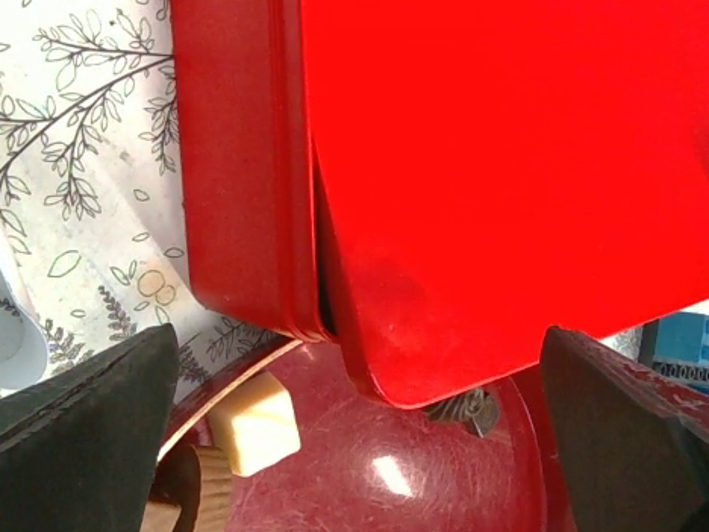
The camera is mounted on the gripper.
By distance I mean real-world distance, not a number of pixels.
Measure pixel (576, 390) to pixel (238, 511), straight line. Tell me briefly. Answer: Around 0.151 m, point to point.
Who's closer to the camera, pixel (131, 41) or pixel (350, 55)? Tell me briefly. Answer: Pixel (350, 55), it seems.
Can you tell how far pixel (238, 511) is from the camera? Tell me briefly. Answer: 0.234 m.
Which of pixel (187, 81) and pixel (576, 390) is at the greater distance from the camera? Tell me briefly. Answer: The more distant is pixel (187, 81).
Does pixel (568, 131) lie beyond 0.4 m of the camera? Answer yes or no. Answer: No
Is pixel (162, 9) out past 0.5 m from the camera? Answer yes or no. Answer: No
